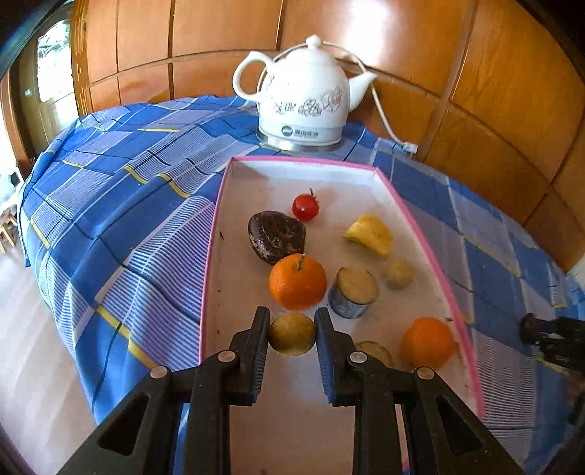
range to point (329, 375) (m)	0.071
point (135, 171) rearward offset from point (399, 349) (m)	0.093
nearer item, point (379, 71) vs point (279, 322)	point (279, 322)
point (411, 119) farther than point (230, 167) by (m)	0.140
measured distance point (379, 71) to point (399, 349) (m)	0.496
